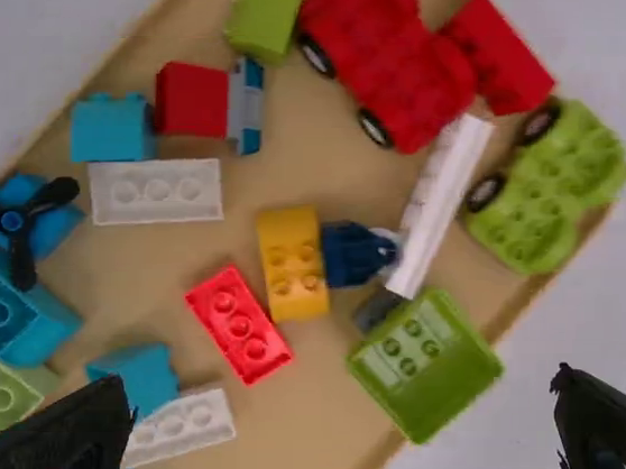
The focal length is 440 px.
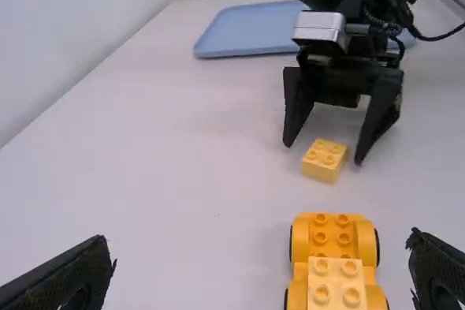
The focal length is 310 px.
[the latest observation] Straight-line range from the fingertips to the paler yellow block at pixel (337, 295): 10 cm.
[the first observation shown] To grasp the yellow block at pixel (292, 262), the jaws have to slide left.
